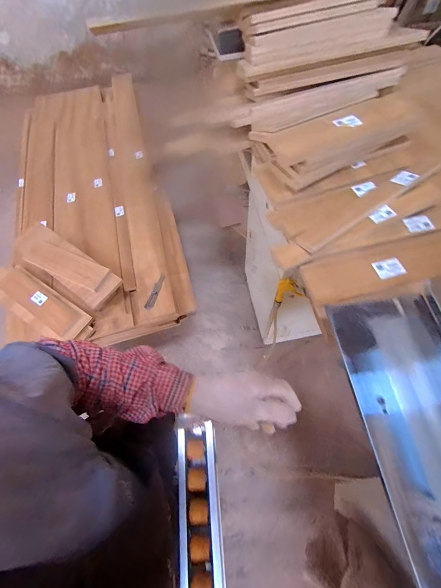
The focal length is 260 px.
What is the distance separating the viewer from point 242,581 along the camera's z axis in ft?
2.983

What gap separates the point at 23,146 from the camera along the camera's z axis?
1.485 meters

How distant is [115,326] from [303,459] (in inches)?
36.55

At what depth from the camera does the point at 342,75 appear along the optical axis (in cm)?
74.9

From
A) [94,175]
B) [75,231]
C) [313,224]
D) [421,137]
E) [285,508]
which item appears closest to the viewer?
[313,224]

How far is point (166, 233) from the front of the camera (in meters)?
1.179

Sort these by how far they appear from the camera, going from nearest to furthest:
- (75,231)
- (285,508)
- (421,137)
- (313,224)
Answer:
(313,224)
(421,137)
(285,508)
(75,231)

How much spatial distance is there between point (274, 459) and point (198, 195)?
1515 mm

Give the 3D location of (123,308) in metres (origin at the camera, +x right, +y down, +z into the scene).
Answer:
(-0.380, 0.057, 1.014)

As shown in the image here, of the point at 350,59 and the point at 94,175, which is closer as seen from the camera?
the point at 350,59

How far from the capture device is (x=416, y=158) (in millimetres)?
702

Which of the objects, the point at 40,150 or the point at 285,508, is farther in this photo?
the point at 40,150

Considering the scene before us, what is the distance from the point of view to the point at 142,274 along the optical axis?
1070mm

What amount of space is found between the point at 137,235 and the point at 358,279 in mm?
933

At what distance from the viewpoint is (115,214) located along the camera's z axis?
121.6cm

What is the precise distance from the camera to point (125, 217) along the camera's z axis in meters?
1.214

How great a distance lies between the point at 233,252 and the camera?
152.5 centimetres

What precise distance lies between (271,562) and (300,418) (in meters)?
0.498

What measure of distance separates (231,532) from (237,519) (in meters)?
0.045

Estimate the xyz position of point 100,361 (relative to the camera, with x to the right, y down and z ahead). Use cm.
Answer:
(-16.1, 9.1, 35.0)

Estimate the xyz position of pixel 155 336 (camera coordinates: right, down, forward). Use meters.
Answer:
(-0.334, 0.221, 1.345)

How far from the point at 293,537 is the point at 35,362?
1186 millimetres

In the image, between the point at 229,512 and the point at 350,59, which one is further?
the point at 229,512
